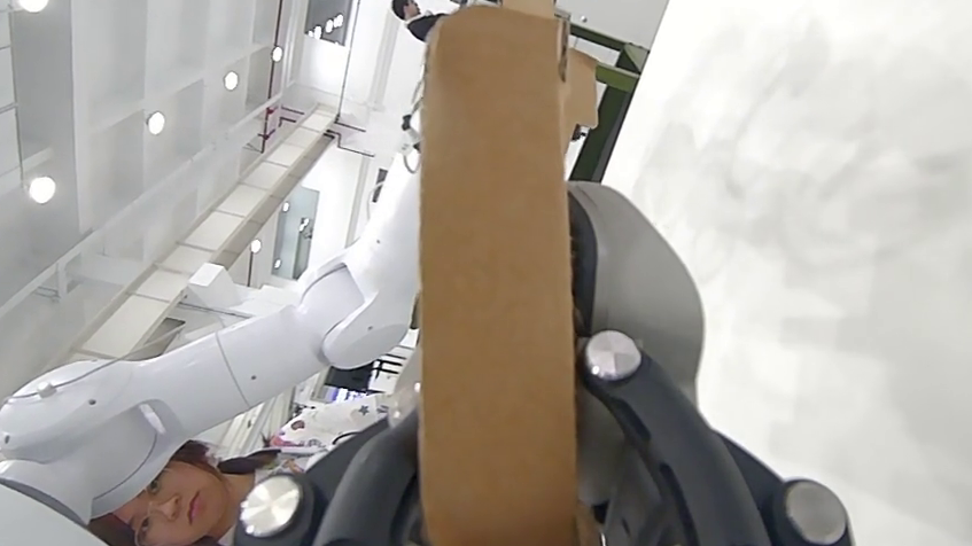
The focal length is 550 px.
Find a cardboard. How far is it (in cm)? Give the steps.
Location: (503, 83)
Edges: (421, 224), (567, 224)
Span in the image = 567 - 421 = 146 px
Actual span ≈ 2.1 cm
Depth = focal length × actual span / span in the image = 550 × 2.1 / 146 = 7.9 cm
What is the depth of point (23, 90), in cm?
395.1
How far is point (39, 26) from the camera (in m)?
3.76
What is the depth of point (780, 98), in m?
0.37
